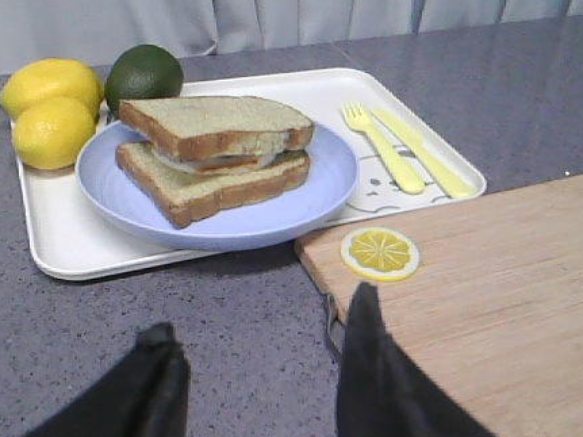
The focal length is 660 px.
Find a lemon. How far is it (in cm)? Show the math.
Pixel: (52, 130)
Opposite edges: (29, 164), (73, 99)
Size in pixels = √((73 - 29)² + (164 - 99)²) = 78 px
Actual size ≈ 6.6 cm
Distance = focal length × actual size / size in pixels = 660 × 6.6 / 78 = 55.8 cm
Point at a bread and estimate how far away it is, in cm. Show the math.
Pixel: (190, 129)
Opposite edges: (139, 131), (312, 122)
Size in pixels = √((312 - 139)² + (131 - 122)²) = 173 px
Actual size ≈ 14.0 cm
Distance = focal length × actual size / size in pixels = 660 × 14.0 / 173 = 53.4 cm
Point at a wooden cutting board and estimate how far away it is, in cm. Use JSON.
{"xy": [553, 306], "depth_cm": 44.9}
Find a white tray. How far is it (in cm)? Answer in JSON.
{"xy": [76, 245], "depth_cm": 49.1}
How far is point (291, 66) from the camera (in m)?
0.780
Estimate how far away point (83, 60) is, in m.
0.745
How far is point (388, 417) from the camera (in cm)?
9.6
